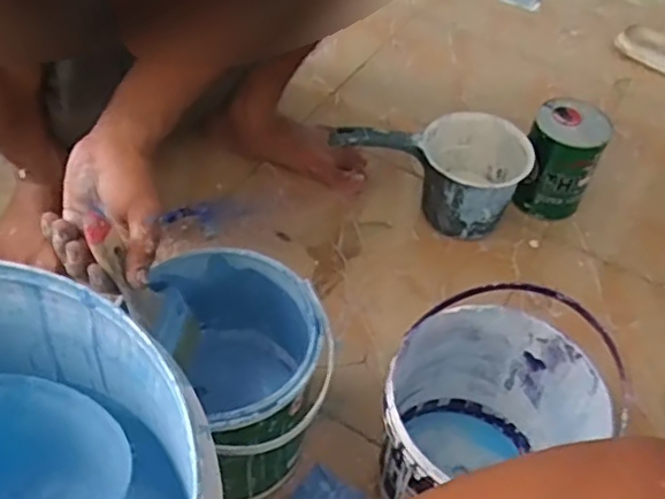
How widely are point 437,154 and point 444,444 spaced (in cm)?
39.2

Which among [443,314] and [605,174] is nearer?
[443,314]

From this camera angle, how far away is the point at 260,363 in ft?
2.531

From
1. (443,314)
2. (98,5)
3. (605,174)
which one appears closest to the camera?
(443,314)

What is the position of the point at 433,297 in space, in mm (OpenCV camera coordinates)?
(129, 61, 891)

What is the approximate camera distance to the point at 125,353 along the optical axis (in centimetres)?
42.3

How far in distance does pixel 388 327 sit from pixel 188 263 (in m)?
0.282

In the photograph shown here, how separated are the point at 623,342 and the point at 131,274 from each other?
60.8 cm

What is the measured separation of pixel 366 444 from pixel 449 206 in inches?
12.85

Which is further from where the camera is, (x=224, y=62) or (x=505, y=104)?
(x=505, y=104)

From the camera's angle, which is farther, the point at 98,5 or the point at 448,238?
the point at 448,238

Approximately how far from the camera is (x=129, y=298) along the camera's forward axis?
0.583m

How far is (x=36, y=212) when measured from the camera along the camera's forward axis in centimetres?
85.0

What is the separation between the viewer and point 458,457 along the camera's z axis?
2.443 feet

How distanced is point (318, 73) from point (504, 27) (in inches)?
15.92

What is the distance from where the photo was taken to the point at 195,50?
0.696 m

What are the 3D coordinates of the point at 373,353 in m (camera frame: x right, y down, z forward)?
(0.047, 0.121, 0.809)

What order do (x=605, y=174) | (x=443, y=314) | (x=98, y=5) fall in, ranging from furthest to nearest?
(x=605, y=174), (x=98, y=5), (x=443, y=314)

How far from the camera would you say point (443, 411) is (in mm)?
767

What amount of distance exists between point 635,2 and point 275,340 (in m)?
1.090

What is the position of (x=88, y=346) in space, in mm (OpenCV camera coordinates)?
(-155, 62, 443)

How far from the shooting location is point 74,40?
694 mm

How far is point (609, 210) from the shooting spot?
1.105 metres
